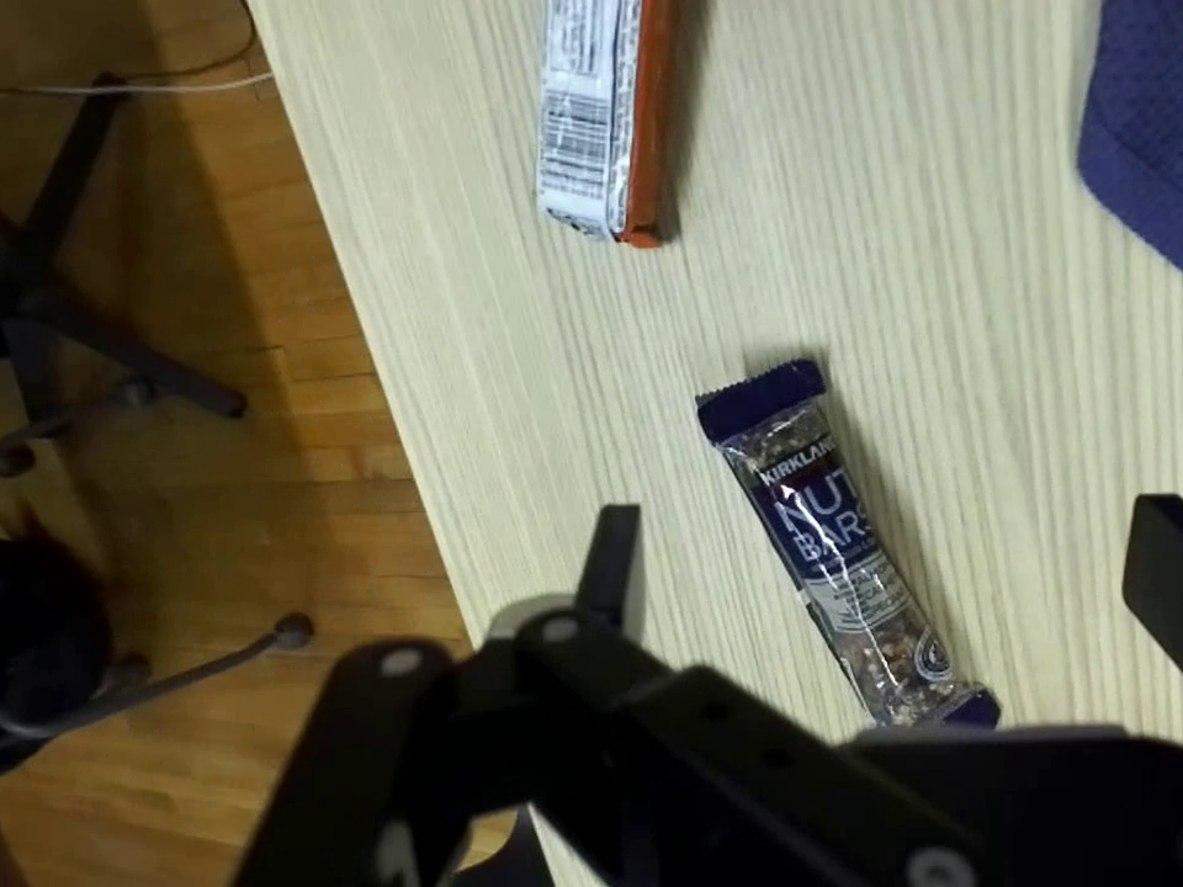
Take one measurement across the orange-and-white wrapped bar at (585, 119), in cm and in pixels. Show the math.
Physical span ≈ 4.4 cm
Edge pixels: (539, 116), (670, 125)
Span in the image = √((670 − 539)² + (125 − 116)²) = 131 px
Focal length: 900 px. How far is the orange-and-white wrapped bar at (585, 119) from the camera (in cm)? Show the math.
Distance = focal length × physical span ÷ span in the image = 900 × 4.4 ÷ 131 = 30.2 cm
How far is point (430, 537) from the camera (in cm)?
139.5
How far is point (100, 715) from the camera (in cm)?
138.4
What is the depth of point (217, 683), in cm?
177.8
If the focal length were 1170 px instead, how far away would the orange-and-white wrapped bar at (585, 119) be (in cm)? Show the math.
Distance = focal length × physical span ÷ span in the image = 1170 × 4.4 ÷ 131 = 39.3 cm
